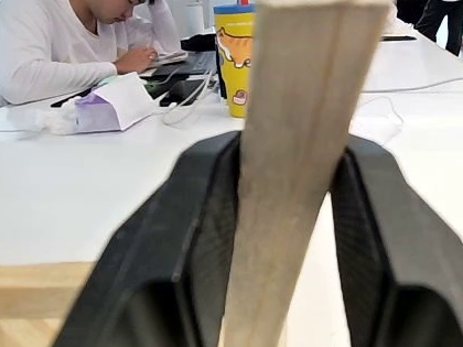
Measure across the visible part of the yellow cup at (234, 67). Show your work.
Physical span ≈ 17.6 cm
Endpoints: (234, 6), (234, 116)
Span in pixels = 116 - 6 = 110 px
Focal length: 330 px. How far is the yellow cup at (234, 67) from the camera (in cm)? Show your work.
Depth = focal length * physical span / span in pixels = 330 * 17.6 / 110 = 52.8 cm
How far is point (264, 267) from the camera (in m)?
0.099
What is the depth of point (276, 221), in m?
0.089
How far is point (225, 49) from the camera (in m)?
0.533
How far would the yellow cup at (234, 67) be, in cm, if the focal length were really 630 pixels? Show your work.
Depth = focal length * physical span / span in pixels = 630 * 17.6 / 110 = 100.8 cm
